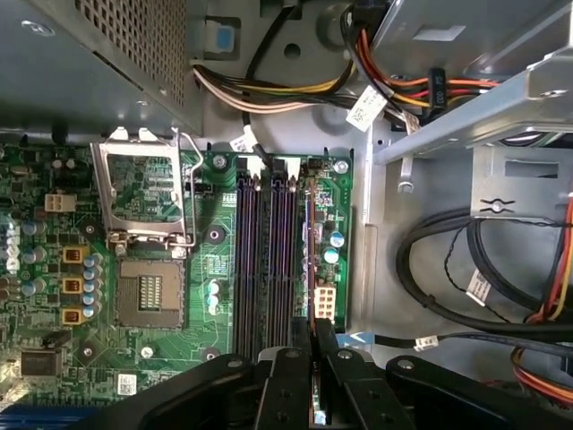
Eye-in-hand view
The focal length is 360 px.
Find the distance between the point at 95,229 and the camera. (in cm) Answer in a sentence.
The distance between the camera and the point at 95,229 comes out to 21 cm.

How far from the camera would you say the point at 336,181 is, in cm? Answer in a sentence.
The photo places the point at 336,181 at a depth of 21 cm.

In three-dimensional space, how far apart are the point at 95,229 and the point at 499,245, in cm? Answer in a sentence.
The point at 95,229 and the point at 499,245 sit about 25 cm from each other.

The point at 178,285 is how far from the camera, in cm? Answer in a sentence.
The z-distance from the camera to the point at 178,285 is 21 cm.

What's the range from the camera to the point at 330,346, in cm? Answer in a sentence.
The z-distance from the camera to the point at 330,346 is 12 cm.

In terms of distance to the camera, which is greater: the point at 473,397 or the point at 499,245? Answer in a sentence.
Checking the point at 473,397 against the point at 499,245, the farther from the camera turns out to be the point at 499,245.

